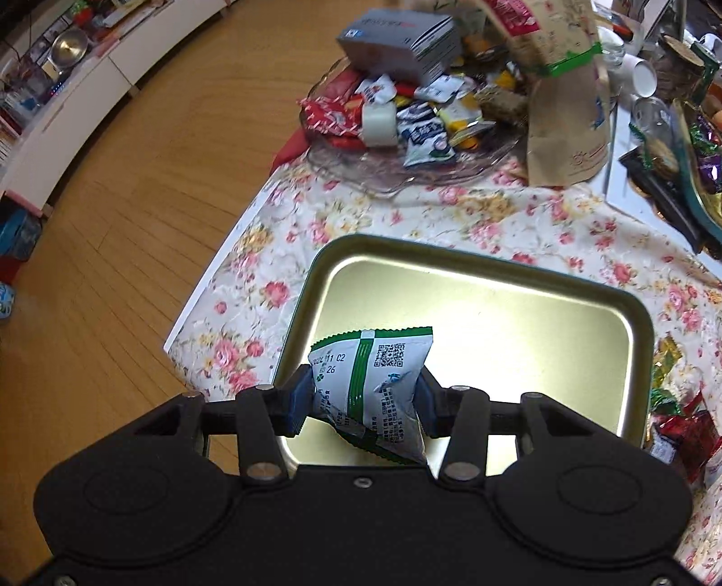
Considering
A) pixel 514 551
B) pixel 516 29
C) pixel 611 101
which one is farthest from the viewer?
pixel 611 101

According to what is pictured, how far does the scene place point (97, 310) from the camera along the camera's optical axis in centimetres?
75.2

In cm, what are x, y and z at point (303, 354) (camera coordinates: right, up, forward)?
(-5.1, -5.2, 27.8)

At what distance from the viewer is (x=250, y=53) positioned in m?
1.021

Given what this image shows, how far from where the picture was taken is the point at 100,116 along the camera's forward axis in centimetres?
103.6

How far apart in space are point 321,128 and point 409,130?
0.090m

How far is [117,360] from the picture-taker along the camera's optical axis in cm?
68.6

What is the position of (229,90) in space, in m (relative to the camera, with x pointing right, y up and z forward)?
(-0.468, 0.705, 0.945)

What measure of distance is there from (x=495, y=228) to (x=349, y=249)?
138 millimetres

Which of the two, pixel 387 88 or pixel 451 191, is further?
pixel 387 88

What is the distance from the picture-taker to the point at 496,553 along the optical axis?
38 millimetres

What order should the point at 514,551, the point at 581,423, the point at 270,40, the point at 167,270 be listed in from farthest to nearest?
the point at 270,40
the point at 167,270
the point at 581,423
the point at 514,551

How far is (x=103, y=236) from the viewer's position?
33.25 inches

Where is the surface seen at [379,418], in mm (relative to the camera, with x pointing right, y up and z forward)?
(6, -50, 129)

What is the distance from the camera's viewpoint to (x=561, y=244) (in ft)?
0.920

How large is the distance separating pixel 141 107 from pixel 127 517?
1.673 meters

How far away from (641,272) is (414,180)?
0.822 ft

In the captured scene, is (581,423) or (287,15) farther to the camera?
(287,15)

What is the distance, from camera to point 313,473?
0.060m

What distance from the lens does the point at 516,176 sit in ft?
0.986

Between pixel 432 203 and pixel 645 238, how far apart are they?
223 millimetres

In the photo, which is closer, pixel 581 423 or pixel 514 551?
pixel 514 551

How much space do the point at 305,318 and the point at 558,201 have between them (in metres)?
0.258
